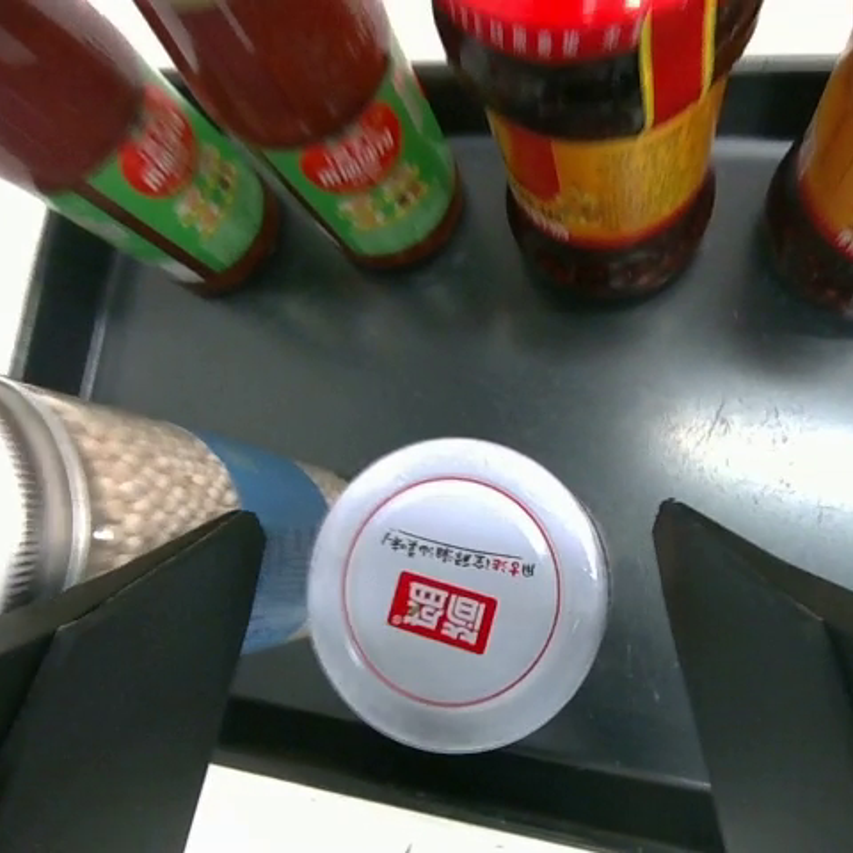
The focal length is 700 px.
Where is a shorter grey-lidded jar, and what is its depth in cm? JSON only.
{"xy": [459, 599], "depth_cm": 13.7}
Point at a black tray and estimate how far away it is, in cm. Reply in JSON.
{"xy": [821, 436], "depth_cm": 21.7}
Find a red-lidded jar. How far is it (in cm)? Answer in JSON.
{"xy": [601, 89], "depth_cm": 12.5}
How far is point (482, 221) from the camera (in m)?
0.253
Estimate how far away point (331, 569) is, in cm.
14.4
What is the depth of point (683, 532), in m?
0.131
